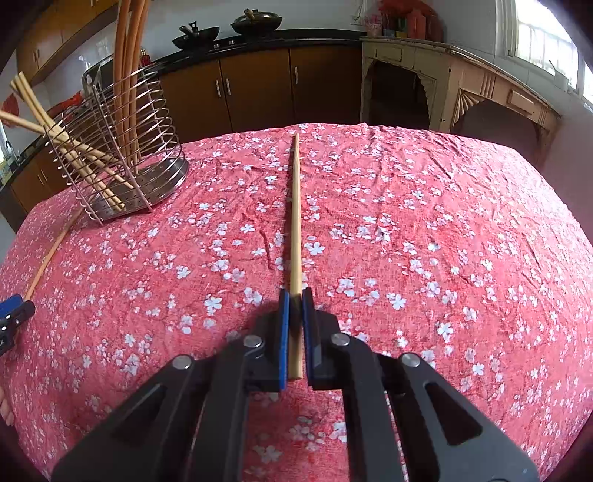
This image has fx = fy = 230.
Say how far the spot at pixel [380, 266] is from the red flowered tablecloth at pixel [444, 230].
8 cm.
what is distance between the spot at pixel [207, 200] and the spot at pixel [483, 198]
29 cm.
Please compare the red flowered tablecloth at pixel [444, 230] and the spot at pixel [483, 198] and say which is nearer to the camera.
The red flowered tablecloth at pixel [444, 230].
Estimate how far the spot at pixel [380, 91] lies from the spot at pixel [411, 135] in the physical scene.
102 cm.
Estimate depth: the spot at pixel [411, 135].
28 cm.
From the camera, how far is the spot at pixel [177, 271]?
15 cm.
